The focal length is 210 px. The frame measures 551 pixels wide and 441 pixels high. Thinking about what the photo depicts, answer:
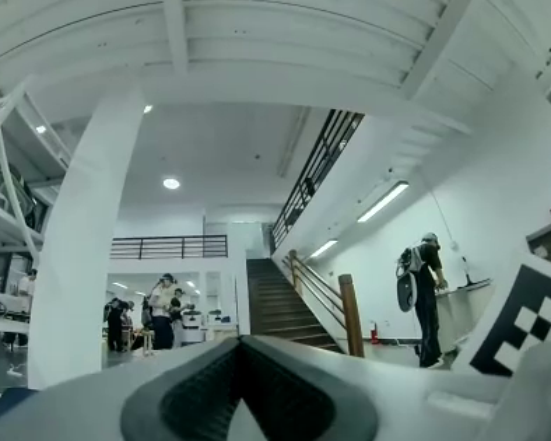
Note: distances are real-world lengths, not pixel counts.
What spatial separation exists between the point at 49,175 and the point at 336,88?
2201 mm

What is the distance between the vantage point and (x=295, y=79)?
1594 mm

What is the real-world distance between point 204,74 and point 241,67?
29.8 centimetres

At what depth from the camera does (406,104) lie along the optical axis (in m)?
1.856

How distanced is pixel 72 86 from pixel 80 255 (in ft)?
5.286

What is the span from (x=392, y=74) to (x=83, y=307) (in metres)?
2.830

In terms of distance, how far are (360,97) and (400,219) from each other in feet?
8.049

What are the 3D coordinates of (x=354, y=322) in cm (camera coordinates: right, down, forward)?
(106.8, 129.9, 256.8)

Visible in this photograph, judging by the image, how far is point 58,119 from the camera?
1.110 metres

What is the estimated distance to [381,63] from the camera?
164.3 centimetres

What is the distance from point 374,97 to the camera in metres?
1.787

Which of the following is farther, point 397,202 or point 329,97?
point 397,202

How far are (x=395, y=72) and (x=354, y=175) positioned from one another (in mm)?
1393

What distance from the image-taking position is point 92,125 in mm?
904

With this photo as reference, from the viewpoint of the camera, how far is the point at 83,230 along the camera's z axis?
27.10 inches

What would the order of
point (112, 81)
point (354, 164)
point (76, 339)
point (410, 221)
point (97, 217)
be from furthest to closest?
1. point (410, 221)
2. point (354, 164)
3. point (112, 81)
4. point (97, 217)
5. point (76, 339)

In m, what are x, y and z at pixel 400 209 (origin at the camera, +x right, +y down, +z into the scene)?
(2.150, -0.212, 3.505)

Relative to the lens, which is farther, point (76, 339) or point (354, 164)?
point (354, 164)

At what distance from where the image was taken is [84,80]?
3.723 ft

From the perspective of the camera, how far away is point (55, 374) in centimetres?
38.7

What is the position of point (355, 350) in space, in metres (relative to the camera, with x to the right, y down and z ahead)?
(1.080, 1.613, 2.396)

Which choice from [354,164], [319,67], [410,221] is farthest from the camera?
[410,221]

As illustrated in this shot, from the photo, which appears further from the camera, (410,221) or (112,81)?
(410,221)
